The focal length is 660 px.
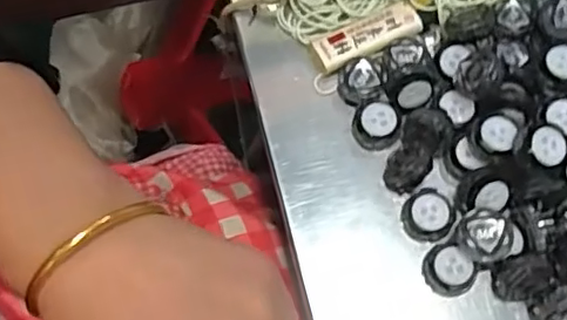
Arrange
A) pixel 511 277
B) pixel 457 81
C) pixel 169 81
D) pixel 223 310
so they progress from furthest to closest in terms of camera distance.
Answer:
pixel 169 81, pixel 457 81, pixel 511 277, pixel 223 310

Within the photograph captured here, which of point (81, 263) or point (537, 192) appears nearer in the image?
point (81, 263)

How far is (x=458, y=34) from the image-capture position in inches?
15.27

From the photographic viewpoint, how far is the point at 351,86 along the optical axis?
0.386 meters

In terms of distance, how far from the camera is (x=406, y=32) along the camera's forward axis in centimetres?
39.9

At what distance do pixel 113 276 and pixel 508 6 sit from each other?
11.53 inches

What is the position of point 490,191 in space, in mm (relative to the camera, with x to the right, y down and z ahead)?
(111, 17, 356)

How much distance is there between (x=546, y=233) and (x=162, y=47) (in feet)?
2.633

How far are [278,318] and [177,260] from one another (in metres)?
0.040

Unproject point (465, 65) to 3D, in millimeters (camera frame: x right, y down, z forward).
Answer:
(103, -54, 376)

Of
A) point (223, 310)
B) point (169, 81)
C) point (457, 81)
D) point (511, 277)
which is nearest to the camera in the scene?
point (223, 310)

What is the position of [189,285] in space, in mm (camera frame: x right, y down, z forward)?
(-31, 42, 220)

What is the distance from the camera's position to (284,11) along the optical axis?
0.418 metres

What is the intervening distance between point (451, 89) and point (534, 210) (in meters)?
0.083

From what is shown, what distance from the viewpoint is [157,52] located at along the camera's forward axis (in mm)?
1052

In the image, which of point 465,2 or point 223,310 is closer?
point 223,310

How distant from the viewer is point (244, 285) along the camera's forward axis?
0.735 ft

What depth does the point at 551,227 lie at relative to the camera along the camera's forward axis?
349mm

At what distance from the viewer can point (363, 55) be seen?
0.392 meters

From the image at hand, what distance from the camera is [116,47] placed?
102.7cm

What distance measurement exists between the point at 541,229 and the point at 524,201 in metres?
0.017

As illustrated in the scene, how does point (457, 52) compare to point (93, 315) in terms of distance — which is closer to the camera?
point (93, 315)

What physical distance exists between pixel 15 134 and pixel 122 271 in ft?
0.227
